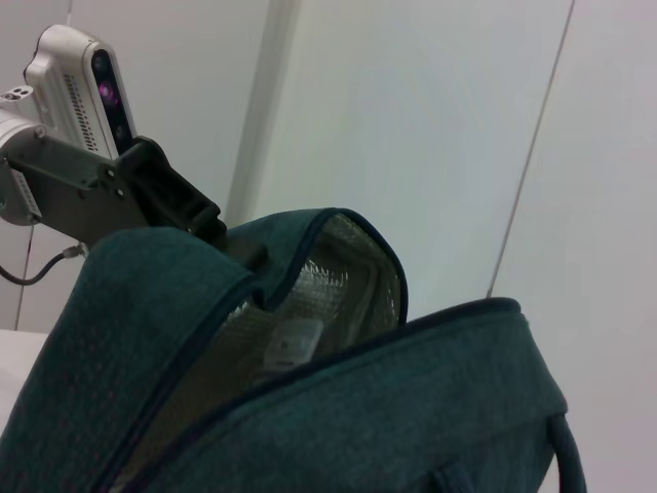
Point (324, 57) and point (153, 61): which one is nearer to the camera?
[a] point (153, 61)
[b] point (324, 57)
-> b
Point (458, 289) and point (265, 114): which one is nearer to the camera?
[a] point (265, 114)
[b] point (458, 289)
-> b
Distance from point (265, 114) to point (554, 195)?
[a] 351 mm
[b] 707 mm
[c] 1424 mm
-> b
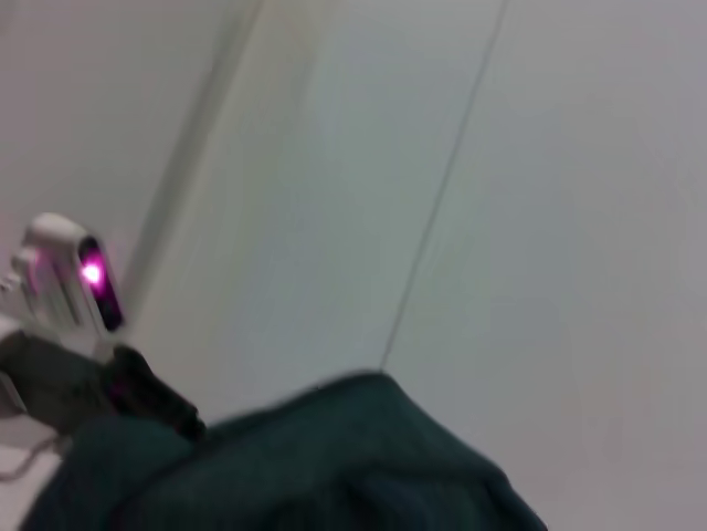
Point (548, 305) and point (255, 114): which one is nearer to the camera?
[a] point (255, 114)
[b] point (548, 305)
-> b
Point (268, 222) and point (424, 349): which one is nearer to the camera?
[a] point (424, 349)
[b] point (268, 222)
-> a
Distance from point (424, 349) to point (293, 101)?
[a] 309 mm
[b] 833 mm
[c] 507 mm
-> c
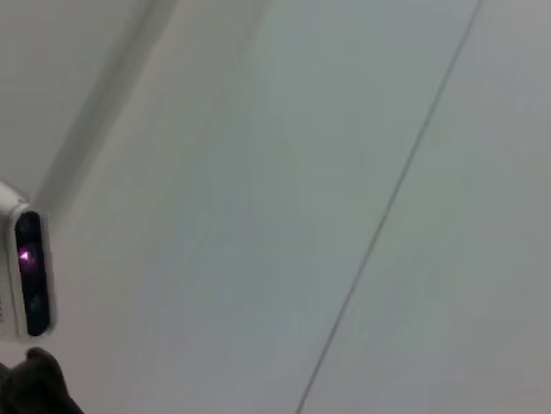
Point (125, 66) and point (158, 197): which one is nearer to the camera?
[a] point (158, 197)
[b] point (125, 66)
-> a
Point (446, 396) and point (5, 42): which one is nearer to the camera?
[a] point (5, 42)
[b] point (446, 396)
-> b
Distance from point (99, 107) to point (131, 204)?
[a] 578 mm
[b] 1153 mm
[c] 290 mm
[d] 2299 mm
-> c
